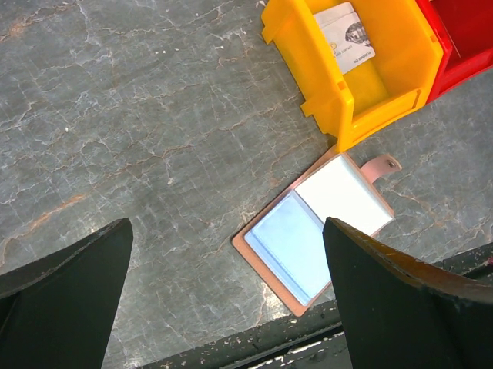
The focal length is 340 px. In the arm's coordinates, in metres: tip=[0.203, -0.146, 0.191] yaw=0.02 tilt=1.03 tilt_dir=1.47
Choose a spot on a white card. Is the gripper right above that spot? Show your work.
White card: at (345, 34)
Spot straight below the gripper: (191, 229)
Error right in the image: about 0.160 m
Error up in the image: about 0.210 m
Image right, in the arm's axes = (cos(yaw), sin(yaw)) = (cos(0.02), sin(0.02)) = (1.000, 0.020)
Image up, in the arm's axes = (-sin(yaw), cos(yaw)) = (-0.020, 1.000)
Move = error right * image right + error up * image up = 0.160 * (1.000, 0.020) + 0.210 * (-0.020, 1.000) = (0.156, 0.213) m
Goal = tip + move = (0.203, -0.146) + (0.156, 0.213) = (0.359, 0.067) m
Distance to move = sqrt(0.156^2 + 0.213^2) = 0.264 m
Lined up (within 0.02 m)? 0.264 >= 0.02, so no
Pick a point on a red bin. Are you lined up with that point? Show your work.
Red bin: at (474, 24)
Spot straight below the gripper: (191, 229)
Error right in the image: about 0.320 m
Error up in the image: about 0.236 m
Image right, in the arm's axes = (cos(yaw), sin(yaw)) = (cos(0.02), sin(0.02)) = (1.000, 0.020)
Image up, in the arm's axes = (-sin(yaw), cos(yaw)) = (-0.020, 1.000)
Move = error right * image right + error up * image up = 0.320 * (1.000, 0.020) + 0.236 * (-0.020, 1.000) = (0.315, 0.242) m
Goal = tip + move = (0.203, -0.146) + (0.315, 0.242) = (0.518, 0.096) m
Distance to move = sqrt(0.315^2 + 0.242^2) = 0.397 m
Lined up (within 0.02 m)? 0.397 >= 0.02, so no
